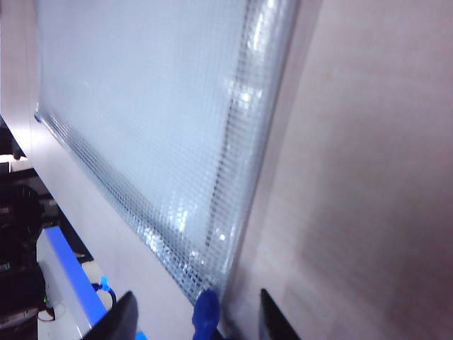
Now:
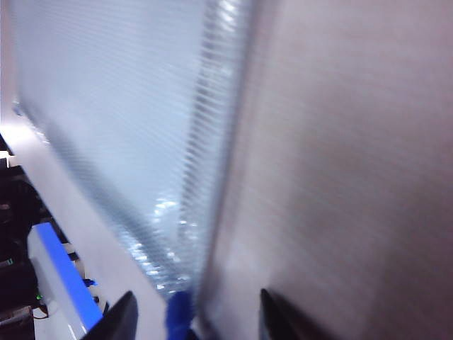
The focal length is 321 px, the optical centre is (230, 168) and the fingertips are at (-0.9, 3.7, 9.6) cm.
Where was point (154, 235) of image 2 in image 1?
[180, 239]
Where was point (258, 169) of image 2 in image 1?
[285, 181]
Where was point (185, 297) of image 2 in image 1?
[213, 296]
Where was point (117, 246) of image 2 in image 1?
[141, 249]
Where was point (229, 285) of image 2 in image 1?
[253, 285]
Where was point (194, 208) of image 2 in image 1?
[222, 214]
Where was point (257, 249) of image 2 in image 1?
[282, 253]
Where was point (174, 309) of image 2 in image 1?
[202, 308]
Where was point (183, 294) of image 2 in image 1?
[211, 293]
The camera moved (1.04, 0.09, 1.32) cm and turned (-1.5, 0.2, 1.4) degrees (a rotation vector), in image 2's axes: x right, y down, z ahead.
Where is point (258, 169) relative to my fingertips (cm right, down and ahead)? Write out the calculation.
Same point in image 1: (285, 181)
Lens distortion: small
With the camera's turn undone = (285, 181) rotated by (1.5, -0.2, -1.4) degrees = (284, 171)
Parallax in x = 284 − 258 = 26 px
Pixels from centre = 284 − 230 = 54 px
Depth = (focal length × move right − pixels from centre × move ahead) ÷ parallax = (321 × 1.04 − 54 × 1.32) ÷ 26 = (333.84 − 71.28) ÷ 26 = 262.56 ÷ 26 = 10.1 cm
Right of the camera = (x − centre x) × depth ÷ focal length = (258 − 230) × 10.1 ÷ 321 = 0.9 cm
Down from the camera = (y − centre y) × depth ÷ focal length = (169 − 168) × 10.1 ÷ 321 = 0.0 cm
Offset = (right, down, depth) − fingertips = (0.9, 0.0, 10.1) − (-0.9, 3.7, 9.6) = (1.8, -3.7, 0.5) cm
Is that point where the fingertips would close? no
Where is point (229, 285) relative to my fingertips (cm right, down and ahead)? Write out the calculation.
Same point in image 1: (253, 285)
Lens distortion: small
With the camera's turn undone = (253, 285) rotated by (1.5, -0.2, -1.4) degrees = (254, 275)
Parallax in x = 254 − 229 = 25 px
Pixels from centre = 254 − 230 = 24 px
Depth = (focal length × move right − pixels from centre × move ahead) ÷ parallax = (321 × 1.04 − 24 × 1.32) ÷ 25 = (333.84 − 31.68) ÷ 25 = 302.16 ÷ 25 = 12.1 cm
Right of the camera = (x − centre x) × depth ÷ focal length = (229 − 230) × 12.1 ÷ 321 = 0.0 cm
Down from the camera = (y − centre y) × depth ÷ focal length = (285 − 168) × 12.1 ÷ 321 = 4.4 cm
Offset = (right, down, depth) − fingertips = (0.0, 4.4, 12.1) − (-0.9, 3.7, 9.6) = (0.9, 0.7, 2.5) cm
Is that point where the fingertips would close? no
